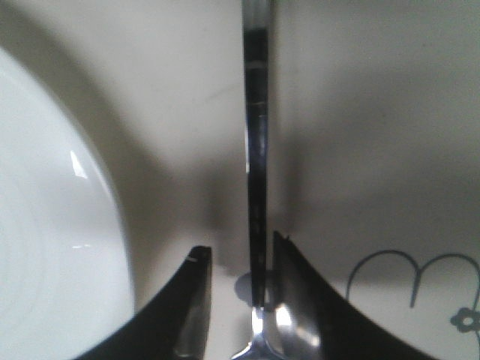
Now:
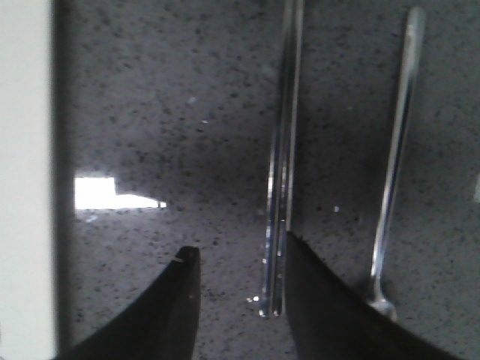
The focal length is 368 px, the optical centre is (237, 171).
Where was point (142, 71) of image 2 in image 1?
out of view
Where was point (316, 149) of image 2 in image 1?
out of view
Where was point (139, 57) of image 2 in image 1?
out of view
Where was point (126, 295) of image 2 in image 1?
out of view
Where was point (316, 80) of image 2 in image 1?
out of view
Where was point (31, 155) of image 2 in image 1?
out of view
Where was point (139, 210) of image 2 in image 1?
out of view
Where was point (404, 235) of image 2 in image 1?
out of view
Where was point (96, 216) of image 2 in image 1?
out of view
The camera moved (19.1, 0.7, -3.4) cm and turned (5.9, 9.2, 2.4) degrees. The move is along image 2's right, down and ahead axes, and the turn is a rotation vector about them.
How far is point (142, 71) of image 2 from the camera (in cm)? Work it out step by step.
Match in image 1: out of view, so can't triangulate
Estimated depth ≈ 17.0 cm
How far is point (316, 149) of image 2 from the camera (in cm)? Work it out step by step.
Match in image 1: out of view, so can't triangulate
Estimated depth ≈ 18.5 cm
